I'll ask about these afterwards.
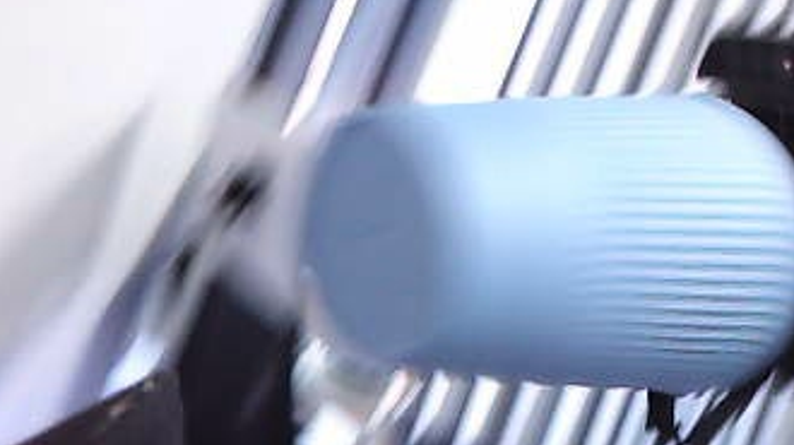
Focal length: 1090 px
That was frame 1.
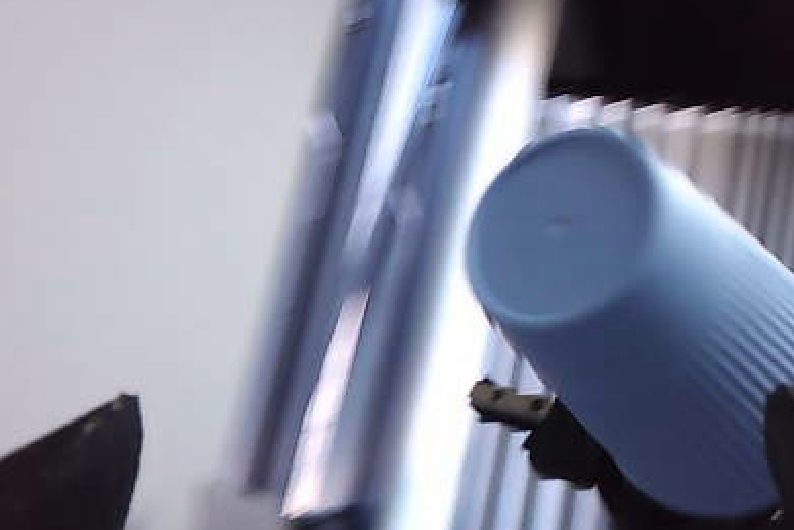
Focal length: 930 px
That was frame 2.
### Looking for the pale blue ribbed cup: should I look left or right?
right

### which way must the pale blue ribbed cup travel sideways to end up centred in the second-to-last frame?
left

